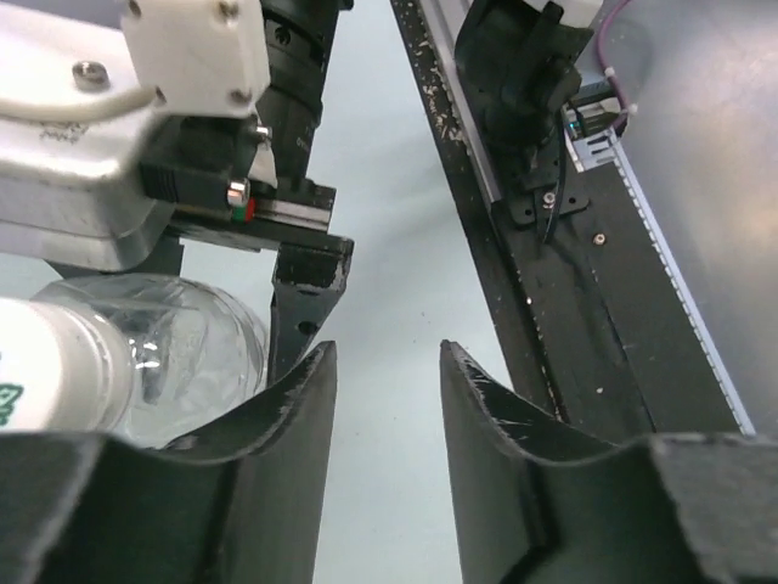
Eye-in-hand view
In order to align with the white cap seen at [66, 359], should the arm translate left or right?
Left for the white cap seen at [66, 359].
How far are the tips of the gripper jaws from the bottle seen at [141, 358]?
I estimate 7.0 cm.
